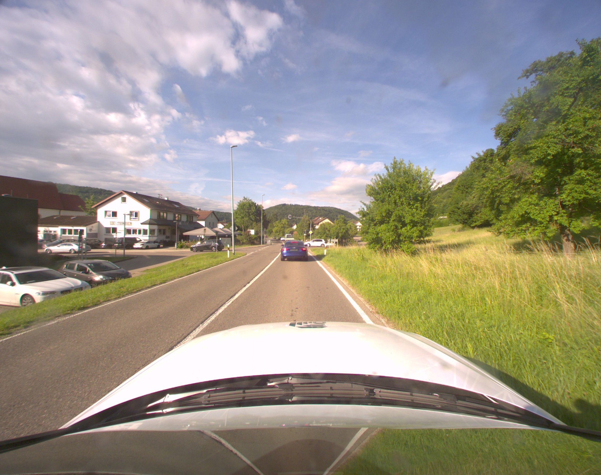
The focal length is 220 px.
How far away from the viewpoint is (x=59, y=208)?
53.4 metres

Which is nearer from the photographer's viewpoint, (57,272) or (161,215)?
(57,272)

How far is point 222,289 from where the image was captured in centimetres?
675

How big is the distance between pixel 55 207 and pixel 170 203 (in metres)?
27.5

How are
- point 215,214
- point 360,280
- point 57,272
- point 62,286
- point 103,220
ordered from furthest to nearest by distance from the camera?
point 215,214
point 103,220
point 57,272
point 62,286
point 360,280

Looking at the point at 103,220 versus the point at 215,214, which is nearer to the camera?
the point at 103,220

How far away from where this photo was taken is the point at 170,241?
4388 centimetres

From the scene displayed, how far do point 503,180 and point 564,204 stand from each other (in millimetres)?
2610

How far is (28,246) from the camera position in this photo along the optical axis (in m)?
17.7

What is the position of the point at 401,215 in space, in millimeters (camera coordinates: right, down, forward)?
(5908, -1269, 13750)

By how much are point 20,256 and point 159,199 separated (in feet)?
116

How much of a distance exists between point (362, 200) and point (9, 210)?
2586 centimetres

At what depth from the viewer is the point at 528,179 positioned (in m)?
10.9

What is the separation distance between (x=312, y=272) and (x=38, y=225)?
23.5m

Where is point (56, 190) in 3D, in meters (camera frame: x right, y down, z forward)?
(-61.00, -11.08, 55.25)

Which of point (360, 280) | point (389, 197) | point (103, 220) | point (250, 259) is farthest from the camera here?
point (103, 220)

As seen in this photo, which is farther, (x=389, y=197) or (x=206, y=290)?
(x=389, y=197)

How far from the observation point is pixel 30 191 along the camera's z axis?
167ft

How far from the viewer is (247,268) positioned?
11270mm

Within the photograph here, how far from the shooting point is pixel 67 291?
935cm

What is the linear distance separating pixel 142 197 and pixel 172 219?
21.6 feet

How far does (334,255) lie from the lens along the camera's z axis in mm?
16532

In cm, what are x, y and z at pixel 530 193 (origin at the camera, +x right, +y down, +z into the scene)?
(1131, -214, 1128)
